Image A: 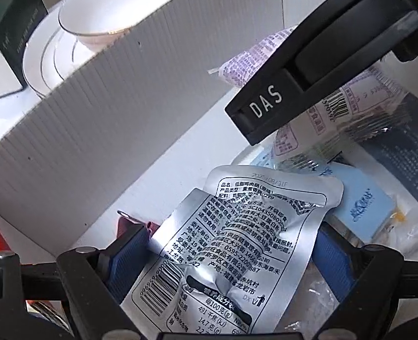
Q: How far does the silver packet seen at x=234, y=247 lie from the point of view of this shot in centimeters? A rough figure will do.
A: 13 centimetres.
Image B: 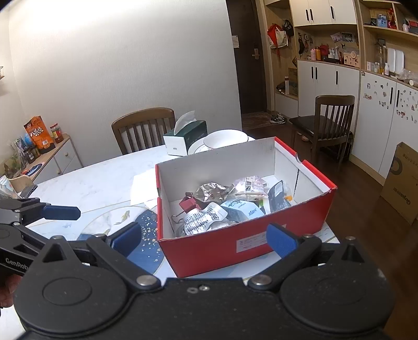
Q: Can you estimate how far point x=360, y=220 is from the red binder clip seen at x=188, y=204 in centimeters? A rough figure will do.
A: 143 centimetres.
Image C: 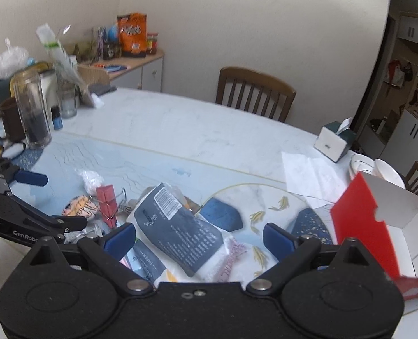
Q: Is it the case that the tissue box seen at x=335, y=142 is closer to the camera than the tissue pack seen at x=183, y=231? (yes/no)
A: No.
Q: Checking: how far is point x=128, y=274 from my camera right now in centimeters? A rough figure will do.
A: 6 centimetres.
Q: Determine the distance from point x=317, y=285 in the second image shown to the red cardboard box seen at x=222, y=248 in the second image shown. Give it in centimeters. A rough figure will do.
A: 22 centimetres.
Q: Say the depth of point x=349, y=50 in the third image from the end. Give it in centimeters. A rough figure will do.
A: 8 centimetres.
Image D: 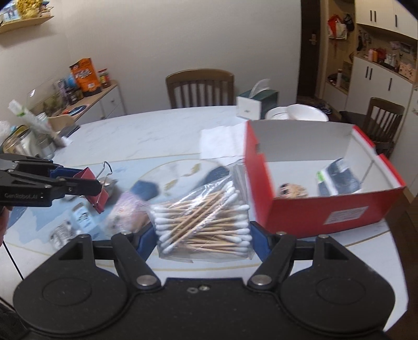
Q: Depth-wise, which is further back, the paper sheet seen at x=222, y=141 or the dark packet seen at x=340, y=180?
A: The paper sheet.
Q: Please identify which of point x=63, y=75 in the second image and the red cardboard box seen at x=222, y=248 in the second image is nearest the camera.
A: The red cardboard box seen at x=222, y=248 in the second image.
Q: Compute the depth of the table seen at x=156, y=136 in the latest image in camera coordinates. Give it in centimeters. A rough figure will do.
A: 56 centimetres.
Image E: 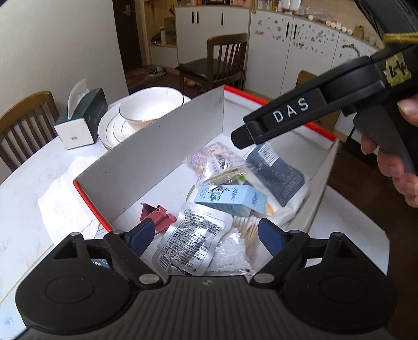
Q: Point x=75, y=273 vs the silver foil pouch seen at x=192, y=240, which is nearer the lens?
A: Point x=75, y=273.
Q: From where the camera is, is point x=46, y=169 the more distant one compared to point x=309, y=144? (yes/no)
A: Yes.
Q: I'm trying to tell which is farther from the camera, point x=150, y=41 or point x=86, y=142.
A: Point x=150, y=41.
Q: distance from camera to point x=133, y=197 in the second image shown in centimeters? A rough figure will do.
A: 49 centimetres.
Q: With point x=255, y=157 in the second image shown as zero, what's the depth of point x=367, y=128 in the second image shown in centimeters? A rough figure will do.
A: 87 centimetres.
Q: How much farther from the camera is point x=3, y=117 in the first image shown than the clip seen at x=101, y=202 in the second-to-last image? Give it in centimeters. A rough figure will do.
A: 14 centimetres.
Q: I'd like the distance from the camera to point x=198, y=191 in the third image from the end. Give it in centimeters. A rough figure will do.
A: 35 centimetres.
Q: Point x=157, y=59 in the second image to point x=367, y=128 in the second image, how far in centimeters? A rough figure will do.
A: 189 centimetres.
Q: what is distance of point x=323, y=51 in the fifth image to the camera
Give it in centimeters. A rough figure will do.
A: 116 centimetres.
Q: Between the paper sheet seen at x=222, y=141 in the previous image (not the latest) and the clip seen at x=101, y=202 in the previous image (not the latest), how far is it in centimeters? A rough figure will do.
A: 36 centimetres.
